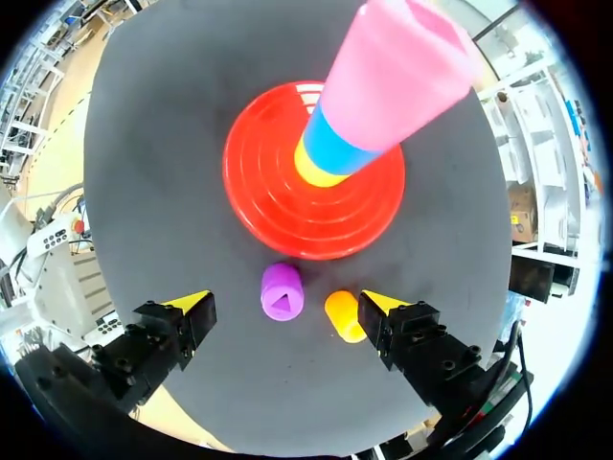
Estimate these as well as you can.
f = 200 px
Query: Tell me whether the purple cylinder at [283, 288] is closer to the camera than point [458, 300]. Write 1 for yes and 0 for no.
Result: 1
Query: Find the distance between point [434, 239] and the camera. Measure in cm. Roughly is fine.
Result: 20
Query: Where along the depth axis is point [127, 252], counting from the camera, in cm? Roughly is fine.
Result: 18
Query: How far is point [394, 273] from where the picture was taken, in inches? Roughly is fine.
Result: 8
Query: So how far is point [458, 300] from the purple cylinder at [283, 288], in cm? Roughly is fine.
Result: 27
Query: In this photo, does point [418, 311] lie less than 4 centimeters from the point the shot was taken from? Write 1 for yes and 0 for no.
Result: 0
